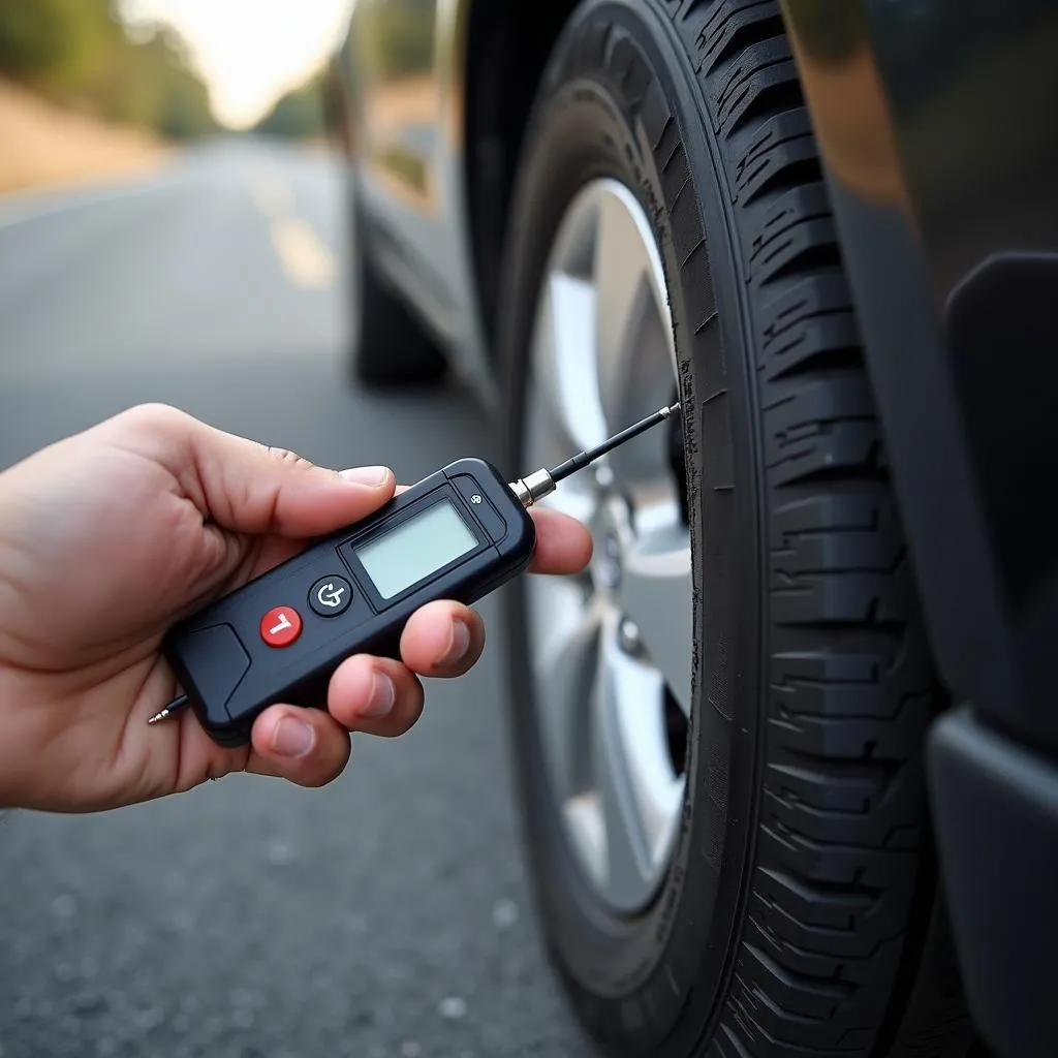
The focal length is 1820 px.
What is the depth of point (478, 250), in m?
1.470
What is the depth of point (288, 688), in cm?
99.0
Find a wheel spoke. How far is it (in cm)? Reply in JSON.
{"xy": [631, 768], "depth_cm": 111.7}
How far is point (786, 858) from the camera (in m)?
0.857
